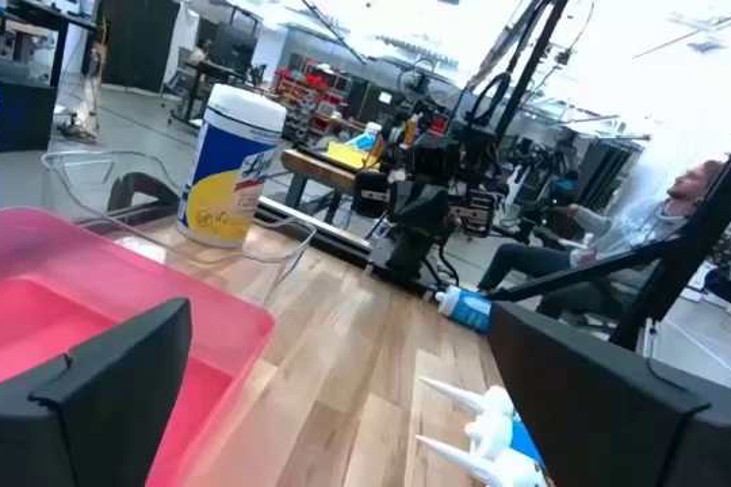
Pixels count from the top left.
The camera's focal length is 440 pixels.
Should the TCP slide left or right to align with the pink tray at (x=4, y=284)? left
What's the remaining forward stroke to the pink tray at (x=4, y=284)? A rough figure will do. Spell it out. two hundred fifty-seven millimetres
